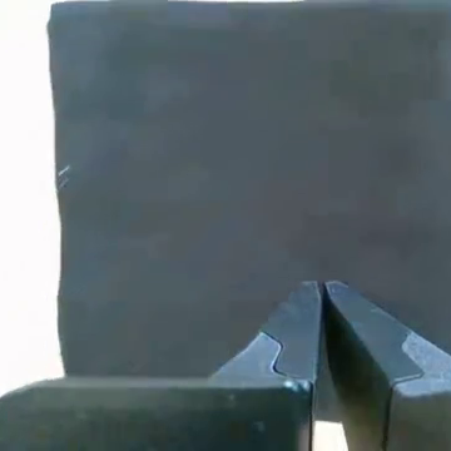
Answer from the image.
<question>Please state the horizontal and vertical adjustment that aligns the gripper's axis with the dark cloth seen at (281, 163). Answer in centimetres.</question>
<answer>0.8 cm to the left and 3.5 cm up in the tool frame.</answer>
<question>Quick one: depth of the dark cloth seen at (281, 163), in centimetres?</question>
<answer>It's 10.7 cm away.</answer>
